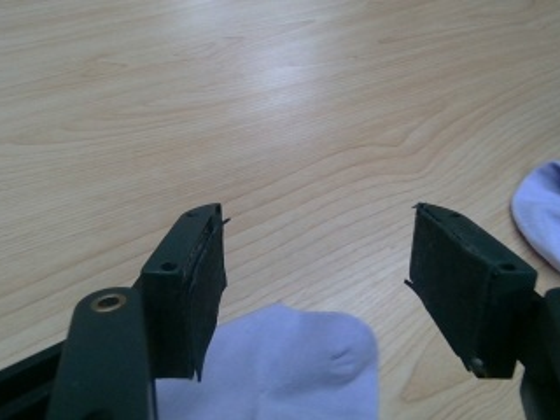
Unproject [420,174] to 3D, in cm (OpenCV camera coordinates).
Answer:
(9.0, -2.3, 24.4)

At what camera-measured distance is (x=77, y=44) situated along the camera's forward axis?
29.7cm

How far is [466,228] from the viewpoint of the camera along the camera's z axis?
3.42 inches

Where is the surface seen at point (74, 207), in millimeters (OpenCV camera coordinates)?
(-114, -1, 210)

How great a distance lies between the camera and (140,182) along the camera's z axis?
0.223 metres

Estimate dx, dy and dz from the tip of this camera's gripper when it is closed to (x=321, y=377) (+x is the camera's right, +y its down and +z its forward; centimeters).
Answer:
(0.8, 6.3, 4.7)

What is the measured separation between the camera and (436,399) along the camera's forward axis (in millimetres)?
166

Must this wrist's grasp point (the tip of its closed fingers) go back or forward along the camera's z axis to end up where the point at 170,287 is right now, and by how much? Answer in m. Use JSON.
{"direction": "back", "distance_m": 0.043}

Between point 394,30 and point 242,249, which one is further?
point 394,30

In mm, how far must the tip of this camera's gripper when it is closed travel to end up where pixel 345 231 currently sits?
104

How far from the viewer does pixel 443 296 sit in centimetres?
8.7

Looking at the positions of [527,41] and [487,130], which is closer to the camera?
[487,130]

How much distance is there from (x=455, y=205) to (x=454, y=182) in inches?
0.73

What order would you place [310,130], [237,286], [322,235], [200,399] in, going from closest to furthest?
[200,399]
[237,286]
[322,235]
[310,130]

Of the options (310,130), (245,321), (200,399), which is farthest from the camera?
(310,130)

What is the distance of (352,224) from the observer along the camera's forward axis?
8.55 inches

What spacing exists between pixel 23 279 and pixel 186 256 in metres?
0.153

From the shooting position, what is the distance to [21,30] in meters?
0.303

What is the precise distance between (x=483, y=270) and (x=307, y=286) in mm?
126

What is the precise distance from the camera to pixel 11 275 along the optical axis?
0.184m

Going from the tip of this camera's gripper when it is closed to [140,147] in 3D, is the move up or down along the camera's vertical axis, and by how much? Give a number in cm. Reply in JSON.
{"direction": "up", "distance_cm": 4.7}

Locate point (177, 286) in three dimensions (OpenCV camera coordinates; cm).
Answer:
(-1.9, 1.4, 7.0)

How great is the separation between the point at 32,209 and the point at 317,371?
0.173 m

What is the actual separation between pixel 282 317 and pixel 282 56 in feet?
0.721

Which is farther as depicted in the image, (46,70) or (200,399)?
(46,70)

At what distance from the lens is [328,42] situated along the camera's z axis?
0.326 meters

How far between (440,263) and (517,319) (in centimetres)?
2.0
